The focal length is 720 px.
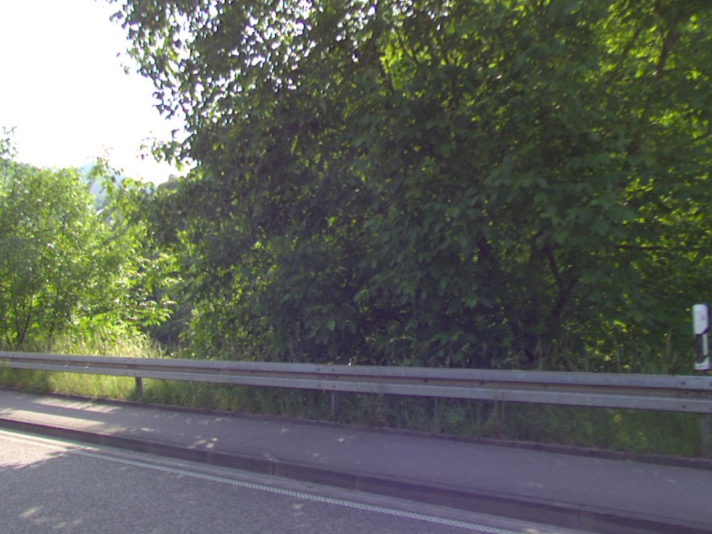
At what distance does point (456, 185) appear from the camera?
8.77m

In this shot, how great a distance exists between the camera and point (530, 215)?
8.58 m

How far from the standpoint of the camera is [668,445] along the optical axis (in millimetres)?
6679

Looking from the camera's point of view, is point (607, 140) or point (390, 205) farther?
point (390, 205)

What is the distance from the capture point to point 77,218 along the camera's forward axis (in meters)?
18.5

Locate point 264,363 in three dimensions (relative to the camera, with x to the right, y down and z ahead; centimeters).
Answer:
(-130, 133, 1010)

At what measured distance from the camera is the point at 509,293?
353 inches

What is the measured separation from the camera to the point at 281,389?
956 centimetres

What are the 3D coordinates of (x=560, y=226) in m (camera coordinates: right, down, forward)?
(2.26, -0.44, 8.45)

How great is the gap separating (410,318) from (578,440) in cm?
316

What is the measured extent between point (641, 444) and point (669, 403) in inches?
17.1

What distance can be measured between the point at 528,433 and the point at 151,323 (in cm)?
1342

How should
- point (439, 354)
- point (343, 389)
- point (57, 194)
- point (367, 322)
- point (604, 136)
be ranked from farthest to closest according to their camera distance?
point (57, 194), point (367, 322), point (439, 354), point (343, 389), point (604, 136)

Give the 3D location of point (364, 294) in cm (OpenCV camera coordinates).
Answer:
(10, 36, 986)

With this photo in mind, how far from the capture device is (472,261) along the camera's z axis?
8540mm

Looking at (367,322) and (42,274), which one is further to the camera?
(42,274)

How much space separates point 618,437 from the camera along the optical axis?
22.7 feet

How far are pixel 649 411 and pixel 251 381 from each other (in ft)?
15.5

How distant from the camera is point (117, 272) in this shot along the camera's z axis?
1561cm

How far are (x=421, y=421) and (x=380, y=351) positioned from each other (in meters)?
2.32

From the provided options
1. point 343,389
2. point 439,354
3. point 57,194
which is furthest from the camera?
point 57,194

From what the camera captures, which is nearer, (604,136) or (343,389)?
(604,136)

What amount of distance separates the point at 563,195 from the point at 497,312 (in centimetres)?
196
